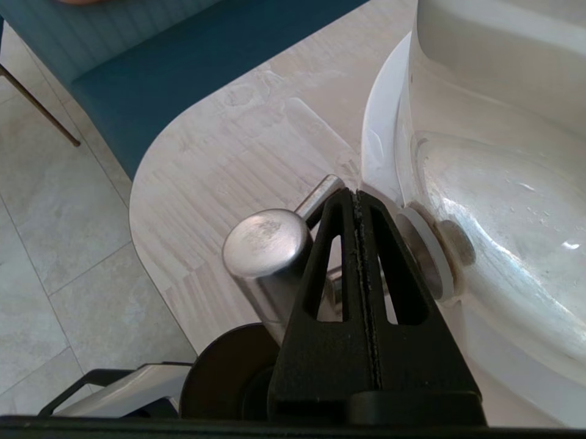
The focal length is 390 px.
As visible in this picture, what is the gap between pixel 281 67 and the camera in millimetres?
486

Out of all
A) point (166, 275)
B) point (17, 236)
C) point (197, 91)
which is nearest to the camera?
point (166, 275)

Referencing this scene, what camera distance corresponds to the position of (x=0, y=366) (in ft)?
3.352

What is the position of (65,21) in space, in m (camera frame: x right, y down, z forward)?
(-0.481, -0.420, 0.852)

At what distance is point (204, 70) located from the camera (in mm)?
905

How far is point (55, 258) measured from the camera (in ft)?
3.641

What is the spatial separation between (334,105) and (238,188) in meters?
0.148

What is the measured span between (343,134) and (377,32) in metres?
0.167

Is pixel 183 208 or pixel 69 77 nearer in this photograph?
pixel 183 208

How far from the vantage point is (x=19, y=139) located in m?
1.360

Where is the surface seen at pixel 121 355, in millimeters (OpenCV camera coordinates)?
(-415, 329, 967)

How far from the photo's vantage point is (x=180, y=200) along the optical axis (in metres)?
0.422

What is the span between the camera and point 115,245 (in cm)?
109.7

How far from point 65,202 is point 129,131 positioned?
1.623 ft

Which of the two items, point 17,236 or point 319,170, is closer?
point 319,170

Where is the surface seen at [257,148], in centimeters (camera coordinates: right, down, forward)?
(-3.9, -7.9, 43.8)

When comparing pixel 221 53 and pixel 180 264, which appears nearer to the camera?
pixel 180 264

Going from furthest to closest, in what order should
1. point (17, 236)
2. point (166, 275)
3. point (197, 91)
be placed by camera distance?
point (17, 236)
point (197, 91)
point (166, 275)

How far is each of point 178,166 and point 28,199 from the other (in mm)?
1036

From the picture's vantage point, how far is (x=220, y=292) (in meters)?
0.368

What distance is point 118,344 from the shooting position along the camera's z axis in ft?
3.204

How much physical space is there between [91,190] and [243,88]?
915 millimetres

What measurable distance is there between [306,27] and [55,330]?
0.982m
